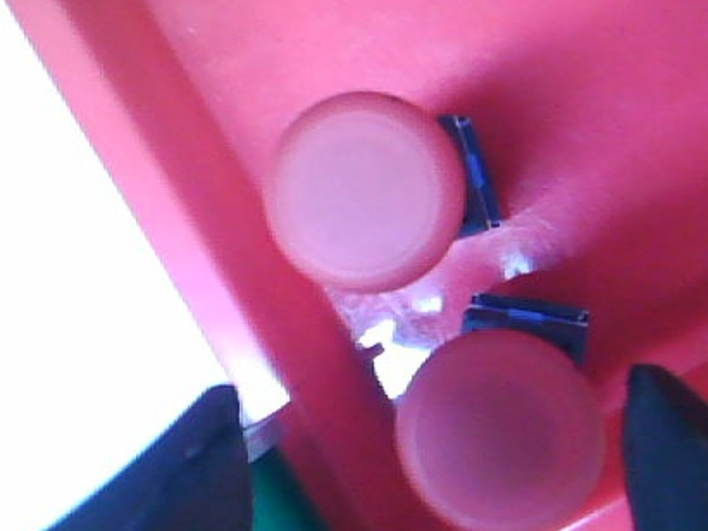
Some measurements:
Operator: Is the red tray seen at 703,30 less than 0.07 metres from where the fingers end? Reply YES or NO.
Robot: NO
